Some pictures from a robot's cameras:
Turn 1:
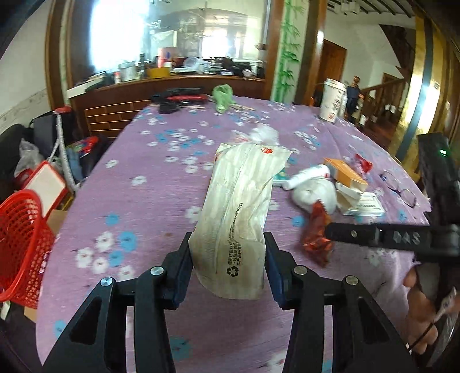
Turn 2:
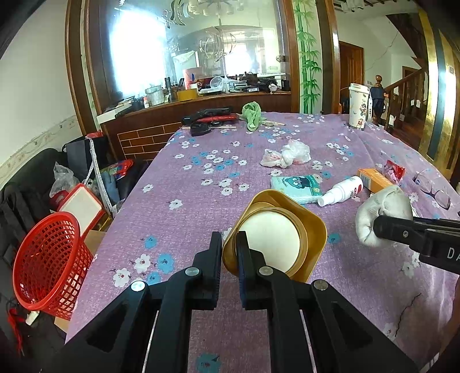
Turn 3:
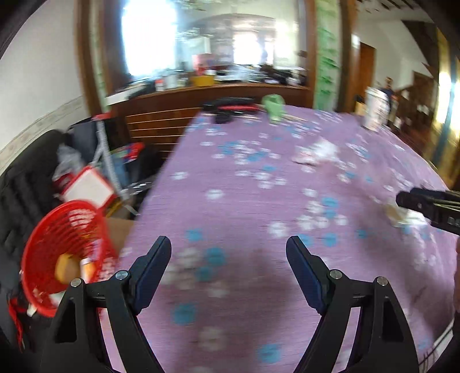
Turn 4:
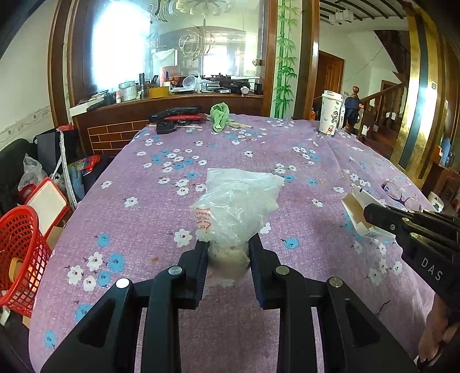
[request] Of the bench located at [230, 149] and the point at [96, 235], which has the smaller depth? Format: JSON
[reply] {"estimate": "point at [96, 235]"}
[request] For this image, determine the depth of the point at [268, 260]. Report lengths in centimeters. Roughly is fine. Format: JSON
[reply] {"estimate_cm": 8}
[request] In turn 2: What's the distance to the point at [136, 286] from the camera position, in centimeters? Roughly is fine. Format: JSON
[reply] {"estimate_cm": 6}
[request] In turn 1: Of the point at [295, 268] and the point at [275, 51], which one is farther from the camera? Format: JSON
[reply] {"estimate": "point at [275, 51]"}
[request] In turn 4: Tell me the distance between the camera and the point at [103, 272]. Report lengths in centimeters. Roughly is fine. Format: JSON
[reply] {"estimate_cm": 15}
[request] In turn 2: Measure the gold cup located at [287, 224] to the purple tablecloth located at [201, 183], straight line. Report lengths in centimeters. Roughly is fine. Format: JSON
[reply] {"estimate_cm": 22}
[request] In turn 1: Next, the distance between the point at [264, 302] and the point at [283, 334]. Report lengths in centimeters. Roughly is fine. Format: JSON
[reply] {"estimate_cm": 4}
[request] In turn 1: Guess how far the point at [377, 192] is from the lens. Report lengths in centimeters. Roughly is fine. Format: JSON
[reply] {"estimate_cm": 28}
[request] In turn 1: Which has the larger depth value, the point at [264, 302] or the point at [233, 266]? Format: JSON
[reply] {"estimate": "point at [264, 302]"}
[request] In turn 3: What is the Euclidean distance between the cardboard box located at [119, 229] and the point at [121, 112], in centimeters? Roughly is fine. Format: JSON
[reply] {"estimate_cm": 90}
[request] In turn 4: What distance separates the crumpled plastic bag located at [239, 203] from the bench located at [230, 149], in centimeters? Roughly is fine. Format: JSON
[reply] {"estimate_cm": 34}
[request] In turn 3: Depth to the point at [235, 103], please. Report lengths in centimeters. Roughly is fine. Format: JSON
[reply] {"estimate_cm": 57}
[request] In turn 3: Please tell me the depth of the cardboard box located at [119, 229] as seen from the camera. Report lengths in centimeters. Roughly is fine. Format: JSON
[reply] {"estimate_cm": 39}
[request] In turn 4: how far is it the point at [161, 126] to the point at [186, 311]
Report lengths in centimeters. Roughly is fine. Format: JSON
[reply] {"estimate_cm": 51}
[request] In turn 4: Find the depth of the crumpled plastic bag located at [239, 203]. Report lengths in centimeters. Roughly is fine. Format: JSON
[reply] {"estimate_cm": 9}
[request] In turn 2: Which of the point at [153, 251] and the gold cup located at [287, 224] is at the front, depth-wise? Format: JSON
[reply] {"estimate": "gold cup located at [287, 224]"}
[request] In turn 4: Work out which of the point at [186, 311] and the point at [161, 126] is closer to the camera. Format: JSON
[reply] {"estimate": "point at [186, 311]"}
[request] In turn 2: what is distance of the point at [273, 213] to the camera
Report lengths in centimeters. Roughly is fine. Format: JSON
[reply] {"estimate_cm": 13}
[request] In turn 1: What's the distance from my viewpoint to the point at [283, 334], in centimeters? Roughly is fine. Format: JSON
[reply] {"estimate_cm": 11}
